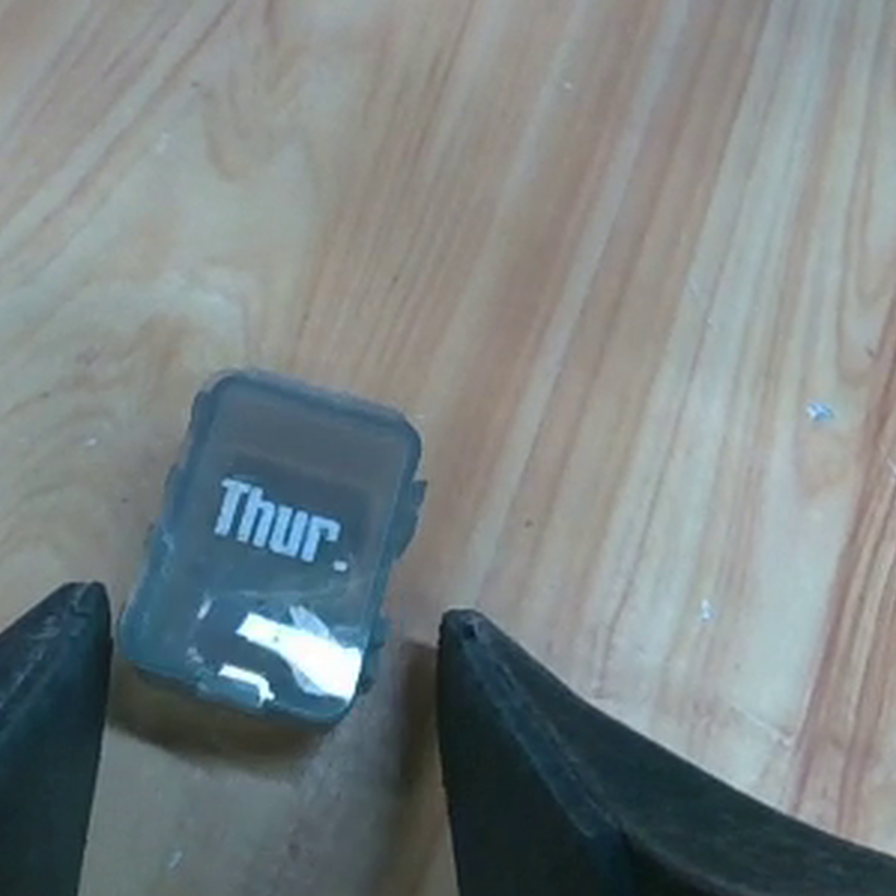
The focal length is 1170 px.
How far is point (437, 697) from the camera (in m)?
0.142
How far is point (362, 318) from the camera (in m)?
0.173
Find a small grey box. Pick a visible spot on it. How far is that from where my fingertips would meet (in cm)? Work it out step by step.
Where the fingertips would meet: at (269, 625), depth ≈ 14.9 cm
Small grey box: at (294, 497), depth ≈ 13.7 cm
Forward = object depth − fingertip depth = 13.7 − 14.9 = -1.2 cm
Right of the fingertips ≈ 0.3 cm
Down from the fingertips ≈ -1.6 cm
Distance = √(forward² + right² + down²) = √((-1.2)² + 0.3² + (-1.6)²) = 2.0 cm
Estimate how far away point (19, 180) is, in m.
0.177
